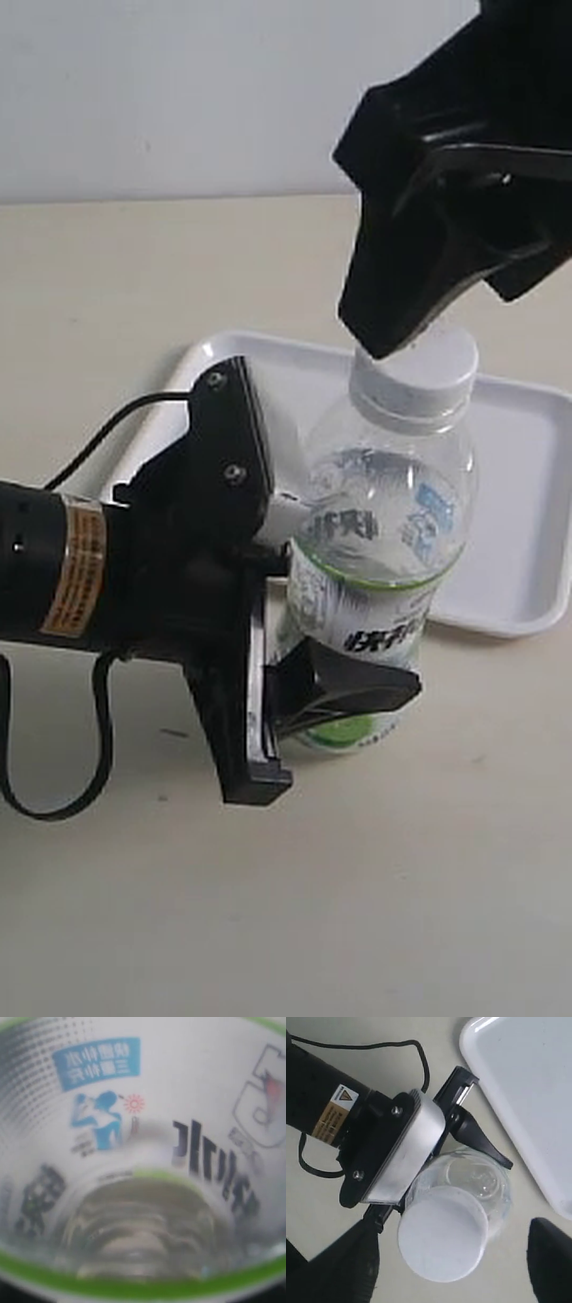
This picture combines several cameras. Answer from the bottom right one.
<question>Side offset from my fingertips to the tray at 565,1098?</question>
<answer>5 inches to the right.</answer>
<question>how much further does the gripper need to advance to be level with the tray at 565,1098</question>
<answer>9 inches.</answer>
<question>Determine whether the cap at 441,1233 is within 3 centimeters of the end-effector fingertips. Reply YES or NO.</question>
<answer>YES.</answer>
